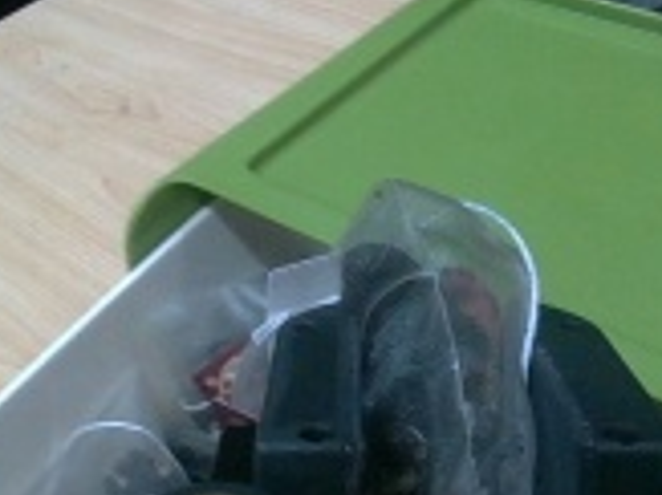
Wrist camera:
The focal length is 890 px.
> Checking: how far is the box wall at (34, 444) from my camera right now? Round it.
About 19 cm.
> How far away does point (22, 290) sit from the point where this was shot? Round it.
About 37 cm.
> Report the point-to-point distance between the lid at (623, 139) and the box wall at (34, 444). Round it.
About 15 cm.
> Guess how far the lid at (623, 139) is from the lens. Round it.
About 21 cm.
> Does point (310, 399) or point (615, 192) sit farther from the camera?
Point (615, 192).
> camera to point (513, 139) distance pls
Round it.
About 21 cm.
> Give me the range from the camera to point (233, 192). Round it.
About 20 cm.
